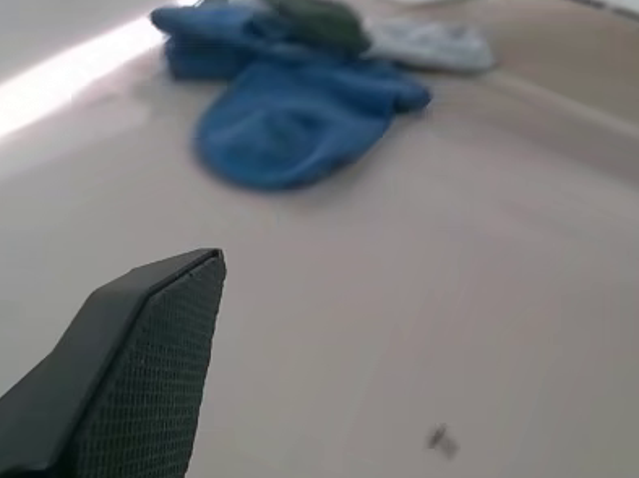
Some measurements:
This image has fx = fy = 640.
Give me the range from the camera to the spot at (607, 227). Report lengths in cm.
Answer:
27.1cm
Length of the straight line joining the spot at (607, 227) and the spot at (315, 469)? Report lengths in cm.
Answer:
18.0cm
Depth check: which is nearer the camera, the spot at (524, 120) or the spot at (344, 110)?
Answer:
The spot at (344, 110)
What's the distance between the spot at (524, 120) and the spot at (331, 161)? Report lengths in cm.
Answer:
14.5cm
The spot at (93, 52) to the spot at (553, 96), how far? Report lengths in cm.
Answer:
27.8cm
Can you see whether the spot at (553, 96) or the spot at (331, 161) is farther from the camera?
Answer:
The spot at (553, 96)
Quick one: depth of the spot at (93, 52)? Report lengths in cm.
Answer:
36.3cm
the depth at the spot at (315, 469)? Report lengths in cm.
Answer:
15.9cm
